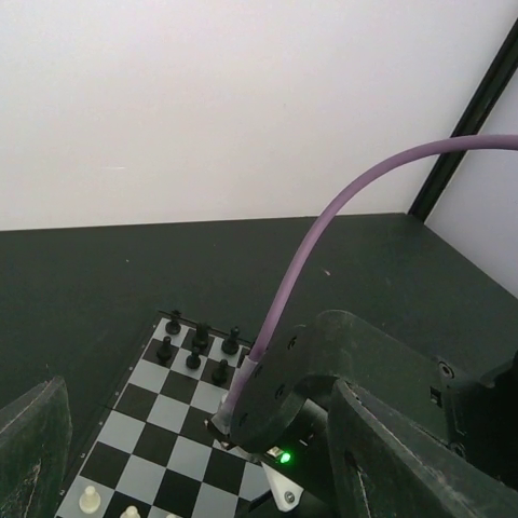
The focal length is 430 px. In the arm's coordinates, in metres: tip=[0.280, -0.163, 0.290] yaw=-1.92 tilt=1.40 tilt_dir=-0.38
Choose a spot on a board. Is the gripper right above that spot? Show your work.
Board: pixel (151, 458)
Going straight down, the gripper lands: below the picture
Offset right in the picture ≈ 0.010 m
Offset up in the picture ≈ 0.131 m
Picture right, in the arm's axes = (cos(yaw), sin(yaw)) = (cos(-1.92), sin(-1.92)) = (-0.342, -0.940)
Picture up, in the arm's axes = (-sin(yaw), cos(yaw)) = (0.940, -0.342)
Move = offset right × picture right + offset up × picture up = 0.010 × (-0.342, -0.940) + 0.131 × (0.940, -0.342) = (0.120, -0.054) m
Target = tip + move = (0.280, -0.163) + (0.120, -0.054) = (0.400, -0.217) m
Length of the move = √(0.120² + (-0.054)²) = 0.132 m
Lined up (within 0.02 m)? 0.132 ≥ 0.02, so no
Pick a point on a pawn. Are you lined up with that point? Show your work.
Pawn: pixel (192, 360)
Going straight down, the gripper lands: below the picture
Offset right in the picture ≈ 0.040 m
Offset up in the picture ≈ 0.236 m
Picture right, in the arm's axes = (cos(yaw), sin(yaw)) = (cos(-1.92), sin(-1.92)) = (-0.342, -0.940)
Picture up, in the arm's axes = (-sin(yaw), cos(yaw)) = (0.940, -0.342)
Move = offset right × picture right + offset up × picture up = 0.040 × (-0.342, -0.940) + 0.236 × (0.940, -0.342) = (0.208, -0.118) m
Target = tip + move = (0.280, -0.163) + (0.208, -0.118) = (0.488, -0.281) m
Length of the move = √(0.208² + (-0.118)²) = 0.239 m
Lined up (within 0.02 m)? 0.239 ≥ 0.02, so no
